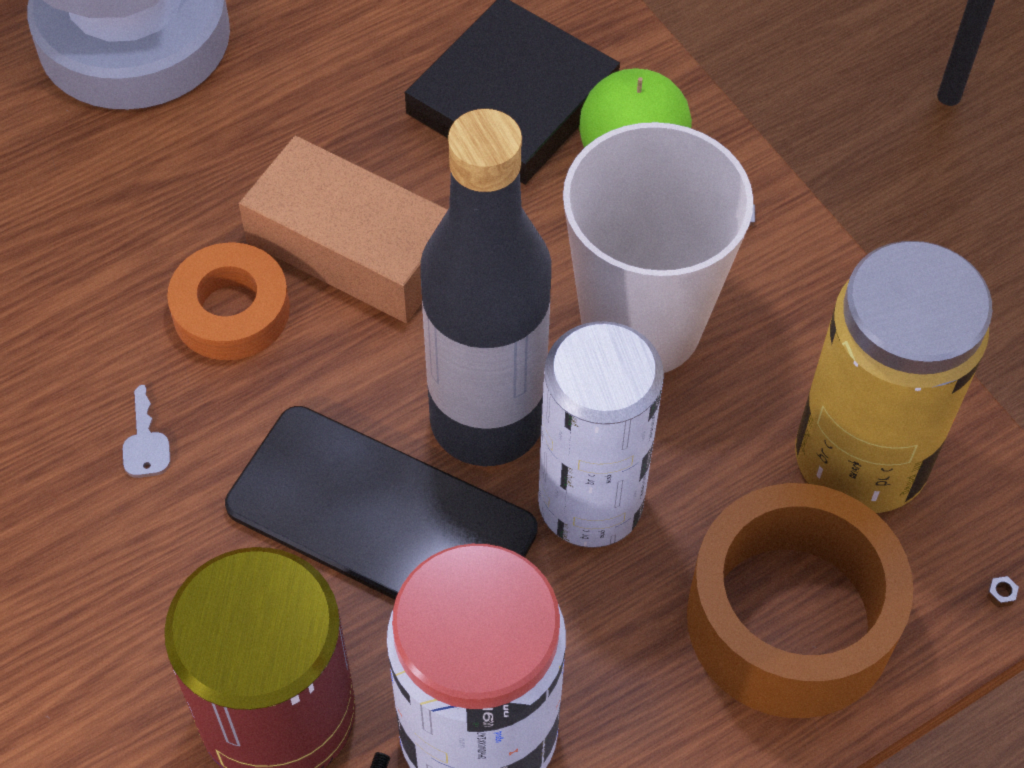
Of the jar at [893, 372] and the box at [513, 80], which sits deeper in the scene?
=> box
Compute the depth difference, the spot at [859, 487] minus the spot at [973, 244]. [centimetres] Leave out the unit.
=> -111.5
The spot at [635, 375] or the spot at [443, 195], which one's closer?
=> spot at [635, 375]
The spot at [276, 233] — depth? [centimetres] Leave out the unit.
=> 96.4
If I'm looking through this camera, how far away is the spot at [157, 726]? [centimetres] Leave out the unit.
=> 84.9
